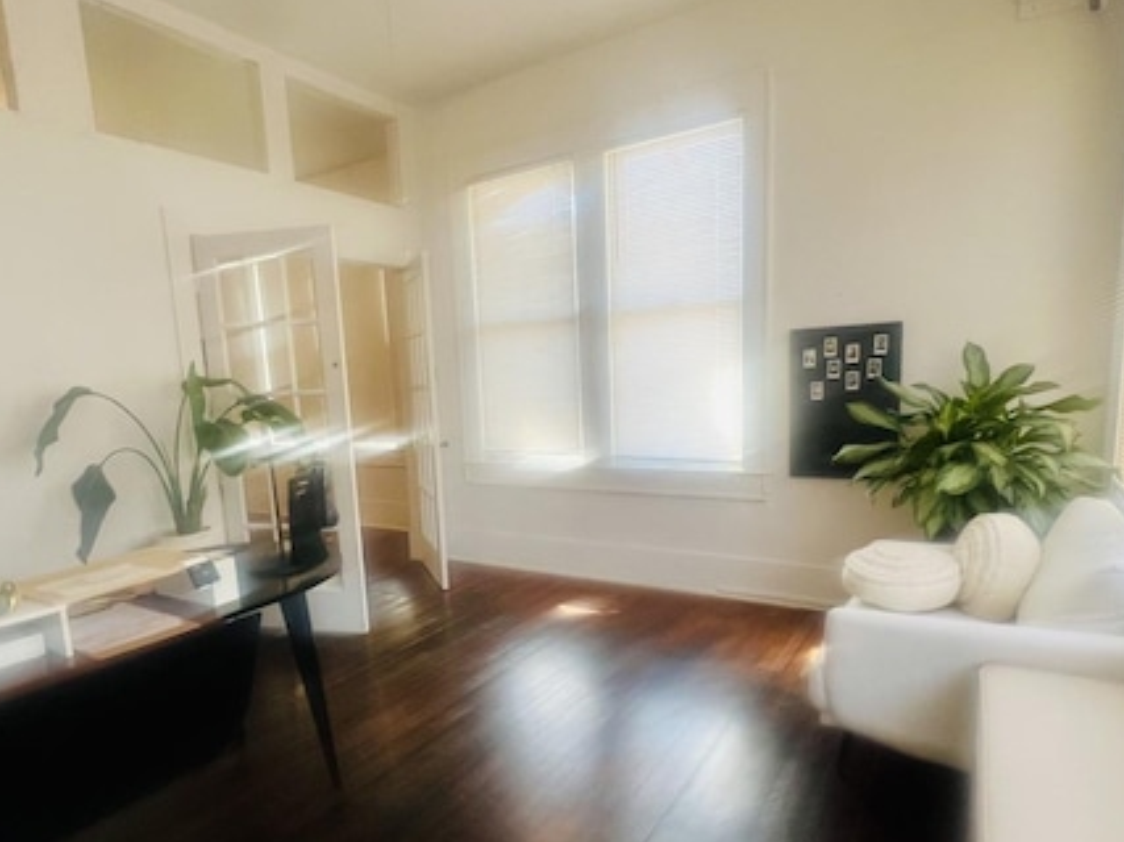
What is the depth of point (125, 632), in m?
1.47
